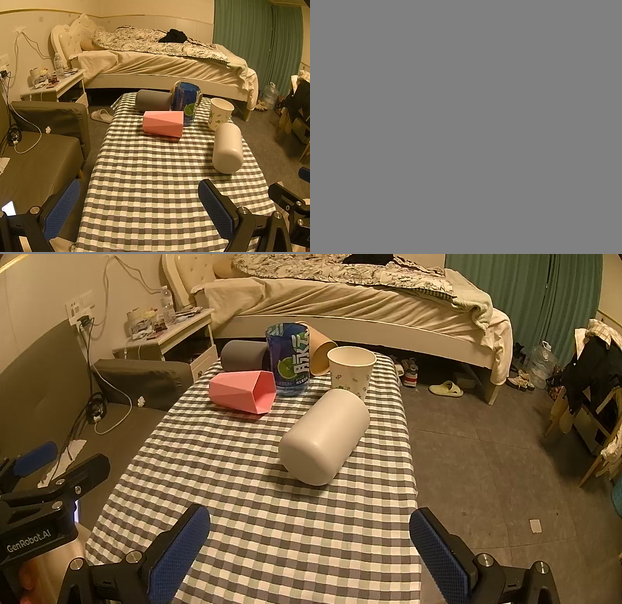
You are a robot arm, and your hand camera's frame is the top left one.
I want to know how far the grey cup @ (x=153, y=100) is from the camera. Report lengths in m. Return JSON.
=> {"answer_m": 0.408}
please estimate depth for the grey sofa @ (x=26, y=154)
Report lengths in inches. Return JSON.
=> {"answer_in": 19.3}
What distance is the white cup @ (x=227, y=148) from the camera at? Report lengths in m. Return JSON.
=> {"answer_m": 0.257}
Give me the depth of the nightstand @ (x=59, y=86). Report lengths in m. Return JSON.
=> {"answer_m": 0.782}
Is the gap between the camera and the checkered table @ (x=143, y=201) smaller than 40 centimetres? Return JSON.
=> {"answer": true}
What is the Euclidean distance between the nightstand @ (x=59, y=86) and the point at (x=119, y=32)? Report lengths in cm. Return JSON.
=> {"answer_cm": 128.2}
